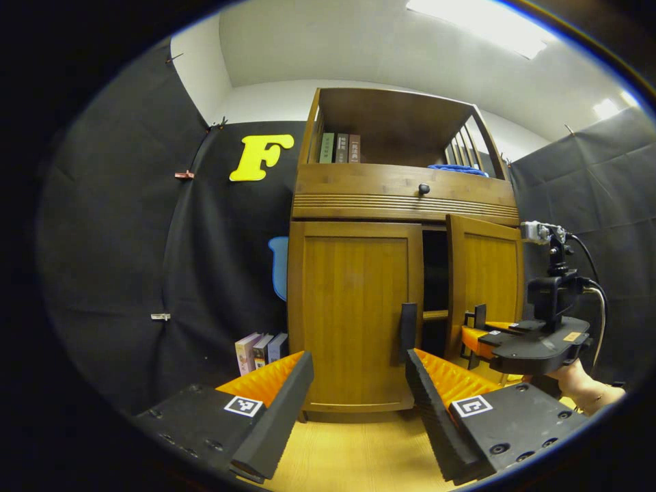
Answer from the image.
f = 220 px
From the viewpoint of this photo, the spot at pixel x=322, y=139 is 75.5 centimeters away.
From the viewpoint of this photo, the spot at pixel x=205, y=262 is 85.6 centimeters away.
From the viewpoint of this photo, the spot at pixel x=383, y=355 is 39.7 centimeters away.
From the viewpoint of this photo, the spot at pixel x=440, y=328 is 39.2 centimeters away.
